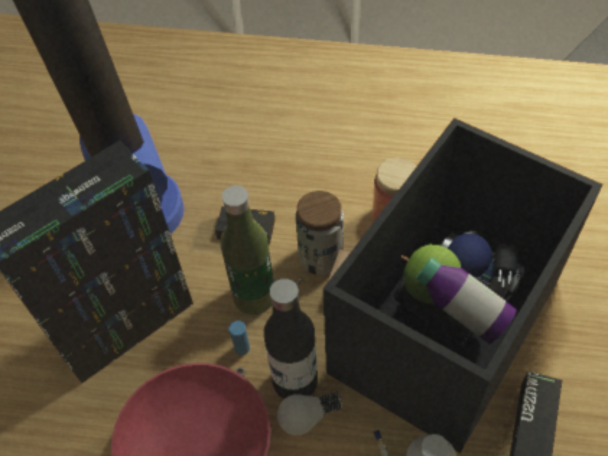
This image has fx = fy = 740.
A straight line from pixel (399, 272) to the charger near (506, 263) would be 14.9 cm long.
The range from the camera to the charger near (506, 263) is 96.2 cm.
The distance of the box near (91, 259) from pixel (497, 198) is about 52.0 cm.
